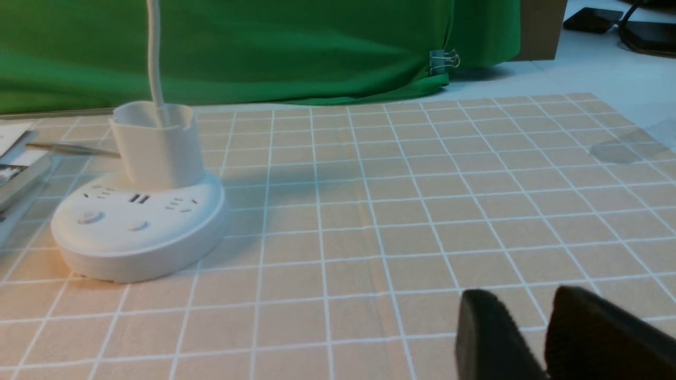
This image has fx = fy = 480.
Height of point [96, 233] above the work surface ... 30 mm
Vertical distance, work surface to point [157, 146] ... 71 mm
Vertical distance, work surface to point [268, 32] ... 86 mm
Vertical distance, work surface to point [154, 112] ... 85 mm
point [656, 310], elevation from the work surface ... 0 mm
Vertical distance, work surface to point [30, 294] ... 0 mm
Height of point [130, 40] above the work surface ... 82 mm
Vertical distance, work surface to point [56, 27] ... 101 mm
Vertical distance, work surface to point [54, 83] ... 39 mm
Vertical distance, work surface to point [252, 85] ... 20 mm
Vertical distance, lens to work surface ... 252 mm
